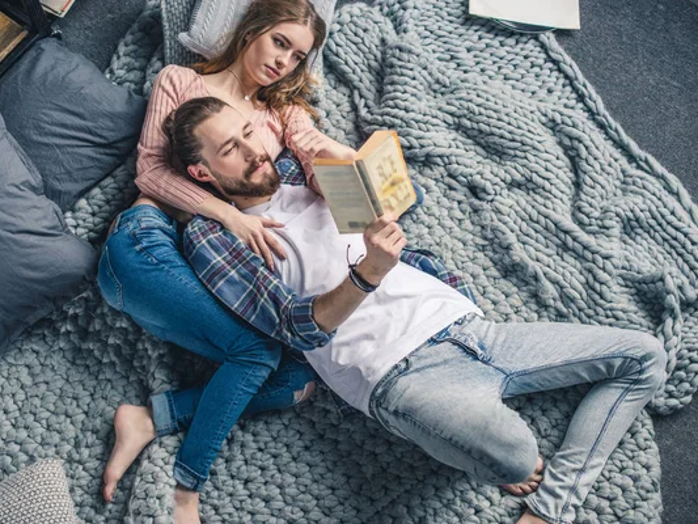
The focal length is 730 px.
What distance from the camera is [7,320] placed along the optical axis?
1762mm

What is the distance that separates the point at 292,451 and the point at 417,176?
813 millimetres

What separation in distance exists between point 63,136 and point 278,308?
76cm

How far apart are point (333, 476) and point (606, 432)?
2.22 feet

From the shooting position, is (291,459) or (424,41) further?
(424,41)

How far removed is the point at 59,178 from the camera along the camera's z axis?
74.7 inches

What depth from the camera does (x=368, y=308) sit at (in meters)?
1.72

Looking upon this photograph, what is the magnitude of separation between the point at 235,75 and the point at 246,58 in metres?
0.07

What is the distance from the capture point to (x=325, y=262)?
5.67 feet

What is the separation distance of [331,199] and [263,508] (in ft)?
2.63

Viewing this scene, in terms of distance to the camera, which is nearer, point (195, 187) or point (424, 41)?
point (195, 187)

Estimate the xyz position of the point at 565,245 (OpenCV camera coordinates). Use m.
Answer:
(0.58, -0.04, 1.95)

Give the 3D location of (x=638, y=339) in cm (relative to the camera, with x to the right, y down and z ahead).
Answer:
(70, 19, 178)

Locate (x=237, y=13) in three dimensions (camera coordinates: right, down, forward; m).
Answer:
(-0.31, -0.69, 2.02)

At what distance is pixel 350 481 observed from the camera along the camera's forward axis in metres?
1.80

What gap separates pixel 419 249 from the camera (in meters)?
1.91

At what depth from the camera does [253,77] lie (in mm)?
1920

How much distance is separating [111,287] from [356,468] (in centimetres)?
75

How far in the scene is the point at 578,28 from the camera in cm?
223

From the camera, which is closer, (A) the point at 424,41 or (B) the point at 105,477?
(B) the point at 105,477

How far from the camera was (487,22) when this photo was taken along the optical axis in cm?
219
